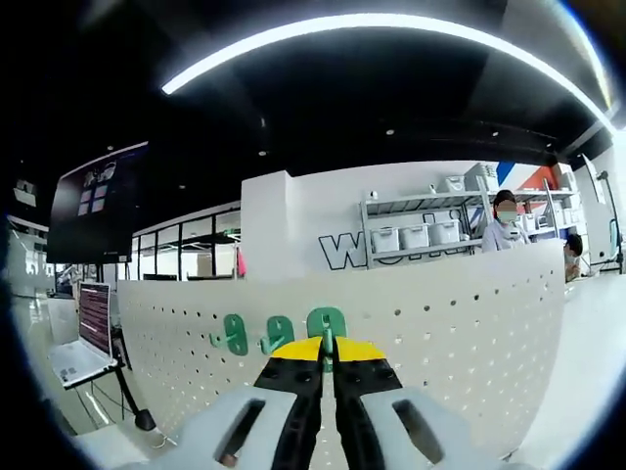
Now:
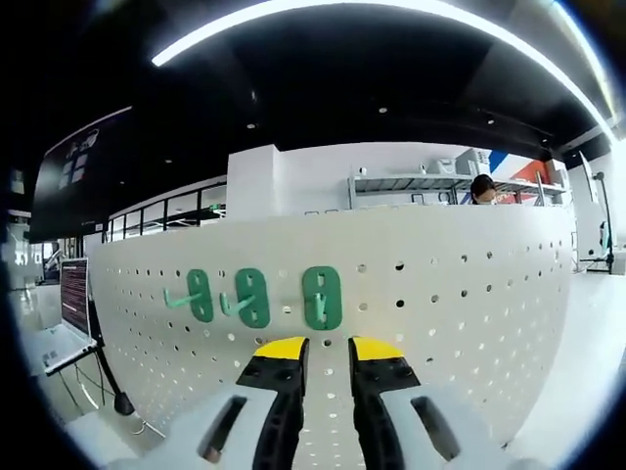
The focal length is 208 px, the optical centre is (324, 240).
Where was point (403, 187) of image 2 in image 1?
[414, 208]
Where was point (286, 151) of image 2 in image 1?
[297, 176]
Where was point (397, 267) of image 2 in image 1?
[395, 313]
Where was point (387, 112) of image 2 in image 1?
[394, 133]
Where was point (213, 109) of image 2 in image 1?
[225, 136]
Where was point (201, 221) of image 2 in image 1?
[217, 245]
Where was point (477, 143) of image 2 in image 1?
[484, 156]
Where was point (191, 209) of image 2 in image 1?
[205, 233]
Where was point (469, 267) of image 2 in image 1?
[458, 309]
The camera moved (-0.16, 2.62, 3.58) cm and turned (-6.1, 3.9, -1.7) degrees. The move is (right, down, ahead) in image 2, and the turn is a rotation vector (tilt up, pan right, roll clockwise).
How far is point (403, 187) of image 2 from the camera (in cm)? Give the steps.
In image 1: (414, 208)
Lens distortion: too large to triangulate
Depth ≈ 244.8 cm
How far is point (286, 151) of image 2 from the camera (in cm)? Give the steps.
In image 1: (297, 176)
Lens distortion: too large to triangulate
Depth ≈ 280.6 cm
